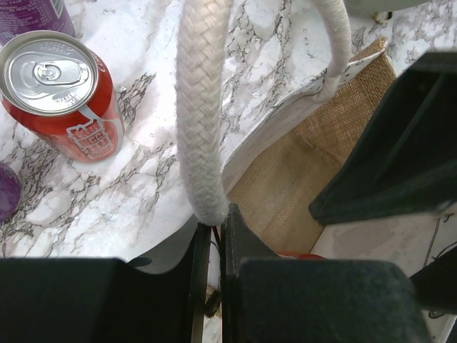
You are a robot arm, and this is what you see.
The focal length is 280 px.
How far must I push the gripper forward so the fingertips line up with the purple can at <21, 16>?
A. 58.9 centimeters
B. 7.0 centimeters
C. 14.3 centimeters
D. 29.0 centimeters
C. 14.3 centimeters
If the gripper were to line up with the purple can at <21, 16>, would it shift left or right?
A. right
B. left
B. left
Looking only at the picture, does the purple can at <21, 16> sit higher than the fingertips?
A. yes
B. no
A. yes
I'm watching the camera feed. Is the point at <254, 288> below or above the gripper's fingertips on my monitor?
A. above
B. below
B. below
